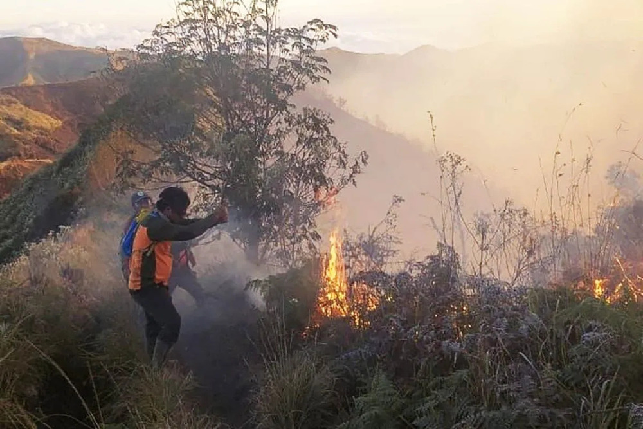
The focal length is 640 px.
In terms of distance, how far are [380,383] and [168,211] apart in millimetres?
2477

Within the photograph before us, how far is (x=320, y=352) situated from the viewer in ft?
15.8

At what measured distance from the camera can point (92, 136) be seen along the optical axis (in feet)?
37.6

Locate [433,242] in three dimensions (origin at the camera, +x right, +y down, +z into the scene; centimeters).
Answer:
(348, 86, 1986)

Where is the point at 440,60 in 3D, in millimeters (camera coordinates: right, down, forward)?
(10605, -13663, 56594)

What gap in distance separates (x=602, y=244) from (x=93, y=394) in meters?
4.16

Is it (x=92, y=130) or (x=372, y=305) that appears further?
(x=92, y=130)

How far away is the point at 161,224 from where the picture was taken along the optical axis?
16.6ft

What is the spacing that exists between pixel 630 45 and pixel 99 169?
3452 centimetres

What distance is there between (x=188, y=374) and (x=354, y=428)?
202 cm

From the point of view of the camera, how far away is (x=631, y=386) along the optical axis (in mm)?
3287

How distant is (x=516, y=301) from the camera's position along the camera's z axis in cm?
419

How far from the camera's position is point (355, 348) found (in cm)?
454

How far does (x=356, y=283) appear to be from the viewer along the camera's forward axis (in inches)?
207

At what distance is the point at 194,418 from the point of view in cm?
410

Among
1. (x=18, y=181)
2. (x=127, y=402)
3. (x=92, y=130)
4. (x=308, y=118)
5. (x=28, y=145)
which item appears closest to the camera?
(x=127, y=402)

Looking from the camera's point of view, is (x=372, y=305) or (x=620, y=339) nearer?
(x=620, y=339)

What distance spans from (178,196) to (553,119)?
37.2 metres

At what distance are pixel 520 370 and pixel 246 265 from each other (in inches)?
196

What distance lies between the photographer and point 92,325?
5.67 metres

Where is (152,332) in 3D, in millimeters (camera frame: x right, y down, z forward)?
(-1448, 1009, 5461)

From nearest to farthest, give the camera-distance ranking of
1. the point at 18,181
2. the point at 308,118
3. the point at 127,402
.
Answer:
1. the point at 127,402
2. the point at 308,118
3. the point at 18,181

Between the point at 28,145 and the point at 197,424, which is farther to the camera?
the point at 28,145
